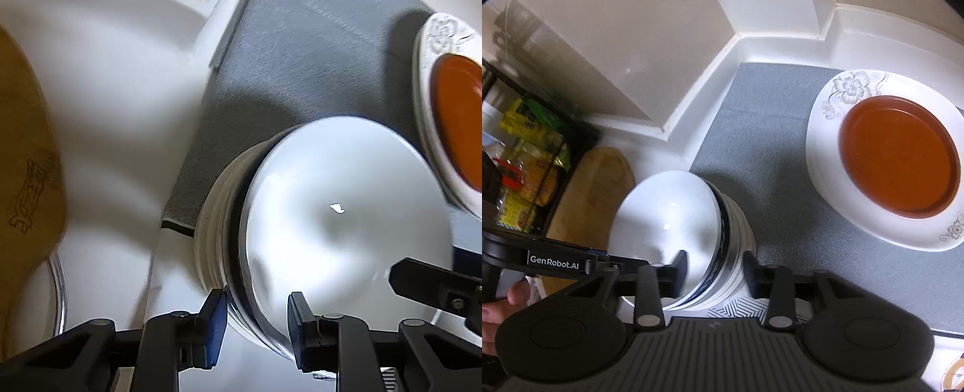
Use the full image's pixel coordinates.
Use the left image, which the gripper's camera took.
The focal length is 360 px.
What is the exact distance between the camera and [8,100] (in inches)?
6.97

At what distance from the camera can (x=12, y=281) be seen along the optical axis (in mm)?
175

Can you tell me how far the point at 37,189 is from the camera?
18.5 centimetres

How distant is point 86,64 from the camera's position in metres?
0.21

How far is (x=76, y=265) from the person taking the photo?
0.19 metres

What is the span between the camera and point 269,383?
214 millimetres

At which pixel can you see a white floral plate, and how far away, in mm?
[473,121], 314 mm

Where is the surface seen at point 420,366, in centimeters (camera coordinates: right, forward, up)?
(3.9, 6.7, -3.7)

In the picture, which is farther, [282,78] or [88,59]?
[282,78]

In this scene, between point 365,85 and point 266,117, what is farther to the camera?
point 365,85

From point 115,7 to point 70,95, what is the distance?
0.06m

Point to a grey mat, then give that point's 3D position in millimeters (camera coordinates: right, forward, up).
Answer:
(307, 23), at (51, 264, 136)

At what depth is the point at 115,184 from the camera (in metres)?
0.21

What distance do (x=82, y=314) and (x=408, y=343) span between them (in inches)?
6.94

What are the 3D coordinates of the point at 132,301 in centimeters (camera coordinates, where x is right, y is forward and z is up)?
(-6.4, 20.1, -6.0)

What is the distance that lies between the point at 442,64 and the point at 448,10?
0.437ft

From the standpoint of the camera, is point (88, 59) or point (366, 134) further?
point (88, 59)

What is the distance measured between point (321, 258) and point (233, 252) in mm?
59

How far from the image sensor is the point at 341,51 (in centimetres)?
27.3
